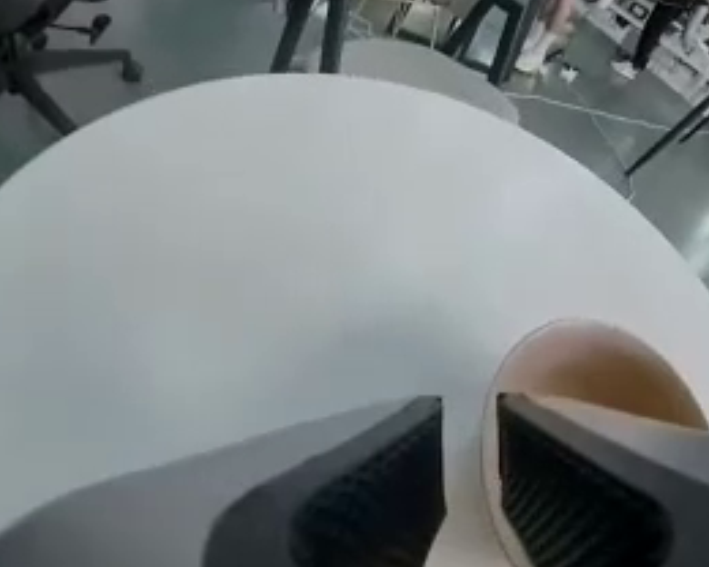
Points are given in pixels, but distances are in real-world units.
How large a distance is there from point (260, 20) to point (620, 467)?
75.59 inches

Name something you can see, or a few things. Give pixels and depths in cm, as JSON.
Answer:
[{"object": "bowl", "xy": [612, 380], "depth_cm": 15.8}]

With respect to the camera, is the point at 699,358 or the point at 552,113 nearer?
the point at 699,358

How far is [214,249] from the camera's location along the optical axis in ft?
0.63

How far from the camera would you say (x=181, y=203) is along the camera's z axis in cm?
19.8

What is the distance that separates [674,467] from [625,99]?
3063 mm

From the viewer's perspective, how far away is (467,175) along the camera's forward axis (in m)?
0.26

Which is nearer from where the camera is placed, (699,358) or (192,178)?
(192,178)

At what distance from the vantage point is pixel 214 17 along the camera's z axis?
146.4cm

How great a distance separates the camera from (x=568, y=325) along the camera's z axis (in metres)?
0.15

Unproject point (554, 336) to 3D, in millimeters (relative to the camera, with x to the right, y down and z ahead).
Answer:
(77, 24, 151)

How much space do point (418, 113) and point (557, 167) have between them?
0.12 meters

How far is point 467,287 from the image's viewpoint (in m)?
0.22

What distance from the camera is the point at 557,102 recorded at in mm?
1867

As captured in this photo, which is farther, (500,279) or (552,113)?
(552,113)

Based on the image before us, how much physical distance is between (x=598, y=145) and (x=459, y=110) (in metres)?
1.92

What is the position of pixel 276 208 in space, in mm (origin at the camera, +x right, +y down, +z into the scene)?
(-40, -37, 212)

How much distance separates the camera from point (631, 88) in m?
2.37
